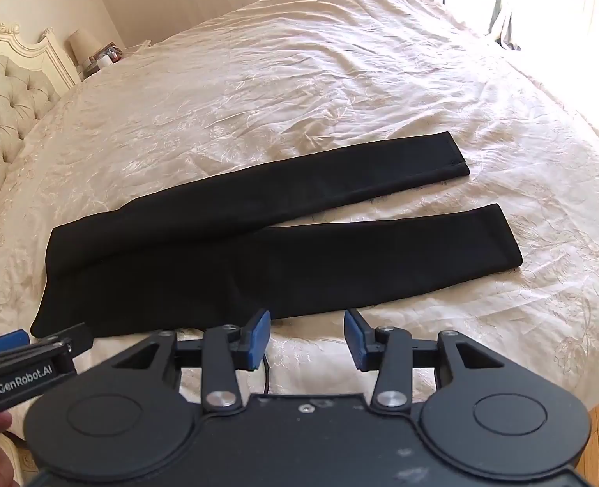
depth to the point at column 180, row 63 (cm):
89.9
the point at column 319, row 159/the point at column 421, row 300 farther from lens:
point at column 319, row 159
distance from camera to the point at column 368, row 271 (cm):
35.0
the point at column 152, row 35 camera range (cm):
180.3
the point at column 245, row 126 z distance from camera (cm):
54.8
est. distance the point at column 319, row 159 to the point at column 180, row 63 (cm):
86.1
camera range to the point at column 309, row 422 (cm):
5.1
